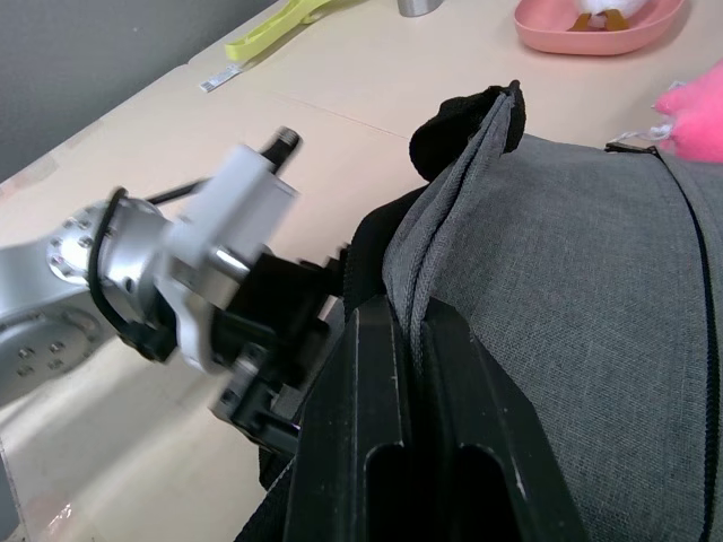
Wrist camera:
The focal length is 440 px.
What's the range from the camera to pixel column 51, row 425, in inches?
10.9

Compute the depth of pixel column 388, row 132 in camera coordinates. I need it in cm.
39.0

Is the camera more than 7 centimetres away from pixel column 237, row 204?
Yes.

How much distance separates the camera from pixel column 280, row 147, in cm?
16.8

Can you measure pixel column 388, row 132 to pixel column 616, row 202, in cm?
27.2

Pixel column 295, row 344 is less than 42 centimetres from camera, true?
Yes.

